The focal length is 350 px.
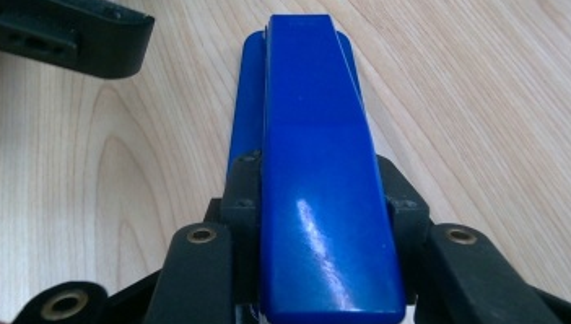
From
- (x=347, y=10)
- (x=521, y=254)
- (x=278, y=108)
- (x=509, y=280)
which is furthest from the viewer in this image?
(x=347, y=10)

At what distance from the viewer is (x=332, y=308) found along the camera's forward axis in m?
0.061

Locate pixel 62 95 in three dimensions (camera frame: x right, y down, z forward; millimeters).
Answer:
(-101, -30, 158)

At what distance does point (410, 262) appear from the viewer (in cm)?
7.6

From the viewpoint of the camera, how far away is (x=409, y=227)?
75 millimetres

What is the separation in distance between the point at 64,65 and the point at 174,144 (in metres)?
0.055

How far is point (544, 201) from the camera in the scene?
13.6 centimetres

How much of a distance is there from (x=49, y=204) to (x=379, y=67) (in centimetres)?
15.1

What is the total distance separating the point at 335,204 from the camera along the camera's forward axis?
0.075 meters

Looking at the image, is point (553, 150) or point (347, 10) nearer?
point (553, 150)

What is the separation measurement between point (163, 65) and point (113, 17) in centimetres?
7.3

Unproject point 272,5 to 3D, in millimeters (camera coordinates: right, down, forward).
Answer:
(-7, -82, 184)

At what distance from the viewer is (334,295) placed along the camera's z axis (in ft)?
0.205

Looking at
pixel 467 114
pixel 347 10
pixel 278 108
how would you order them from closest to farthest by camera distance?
pixel 278 108, pixel 467 114, pixel 347 10

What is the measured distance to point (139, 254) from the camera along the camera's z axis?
126mm

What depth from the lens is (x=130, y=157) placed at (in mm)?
144

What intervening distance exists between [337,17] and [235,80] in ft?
0.211

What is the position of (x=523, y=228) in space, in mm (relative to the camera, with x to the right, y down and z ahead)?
(88, 25, 131)

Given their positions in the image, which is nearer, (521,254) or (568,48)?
(521,254)

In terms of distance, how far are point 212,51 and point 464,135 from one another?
12.0 cm

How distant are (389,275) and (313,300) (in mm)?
15

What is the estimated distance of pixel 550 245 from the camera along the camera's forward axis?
0.421 ft

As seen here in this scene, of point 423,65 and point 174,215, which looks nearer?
point 174,215
